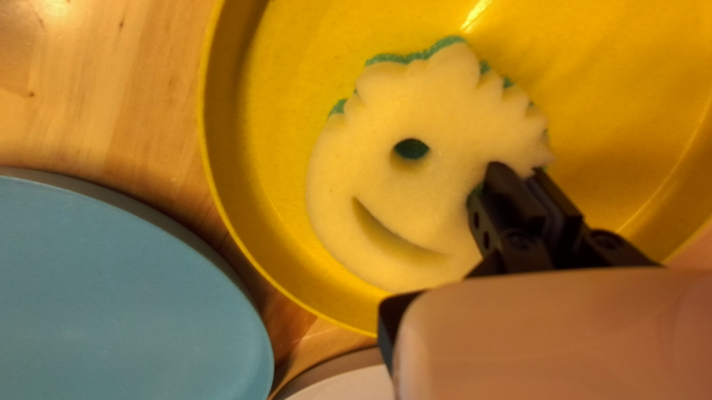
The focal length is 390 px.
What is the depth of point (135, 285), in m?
0.226
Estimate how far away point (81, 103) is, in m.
0.173
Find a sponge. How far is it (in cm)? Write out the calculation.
Pixel: (401, 200)
Endpoints: (347, 268), (489, 68)
Size in the image = sqrt((489 - 347)**2 + (268 - 68)**2) = 245 px
Real size ~ 9.6 cm
Depth = focal length * real size / size in the image = 390 * 9.6 / 245 = 15.3 cm
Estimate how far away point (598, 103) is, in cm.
18.3
